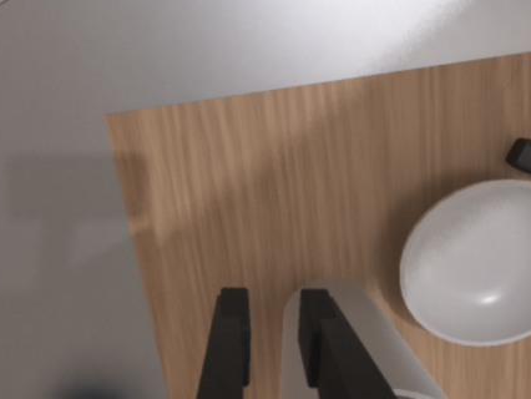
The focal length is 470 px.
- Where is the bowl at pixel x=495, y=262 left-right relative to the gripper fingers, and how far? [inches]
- right by 6.0 inches
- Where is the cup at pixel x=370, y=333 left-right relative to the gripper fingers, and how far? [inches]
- right by 2.4 inches
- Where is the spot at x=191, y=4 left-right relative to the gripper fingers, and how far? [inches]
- left by 1.2 inches
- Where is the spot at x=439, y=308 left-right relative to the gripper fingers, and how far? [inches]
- right by 4.7 inches
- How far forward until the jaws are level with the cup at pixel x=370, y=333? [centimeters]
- 11.0 centimeters
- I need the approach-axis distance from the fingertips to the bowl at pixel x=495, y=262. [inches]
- 6.8 inches
